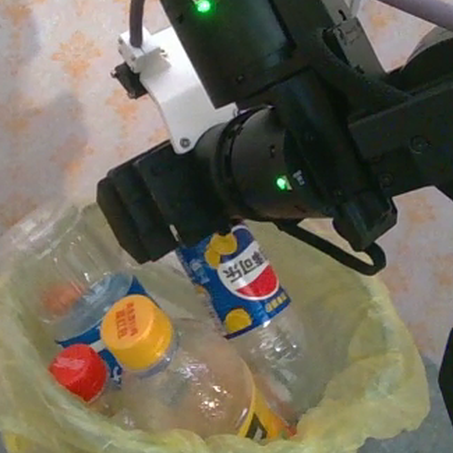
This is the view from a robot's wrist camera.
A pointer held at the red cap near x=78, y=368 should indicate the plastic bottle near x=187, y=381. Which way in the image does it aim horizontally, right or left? right
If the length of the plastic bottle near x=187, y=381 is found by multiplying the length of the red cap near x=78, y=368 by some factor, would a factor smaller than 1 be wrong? yes
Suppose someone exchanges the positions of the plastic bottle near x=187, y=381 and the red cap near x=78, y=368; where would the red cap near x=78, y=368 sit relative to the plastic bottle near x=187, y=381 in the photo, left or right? right
